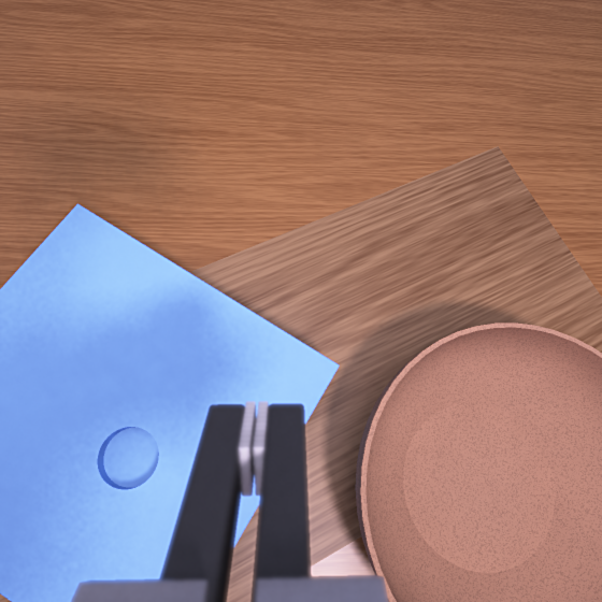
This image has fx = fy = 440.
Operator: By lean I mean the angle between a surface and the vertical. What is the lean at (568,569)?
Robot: ~52°
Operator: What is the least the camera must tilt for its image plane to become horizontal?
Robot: ~18°
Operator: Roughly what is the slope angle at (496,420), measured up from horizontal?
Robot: ~0°
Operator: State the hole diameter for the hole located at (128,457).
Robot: ~3.3 centimetres
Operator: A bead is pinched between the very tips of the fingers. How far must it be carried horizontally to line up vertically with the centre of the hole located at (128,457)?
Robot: ~7.3 centimetres
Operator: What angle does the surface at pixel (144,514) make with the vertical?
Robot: ~90°
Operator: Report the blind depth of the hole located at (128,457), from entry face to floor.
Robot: ~1.0 centimetres
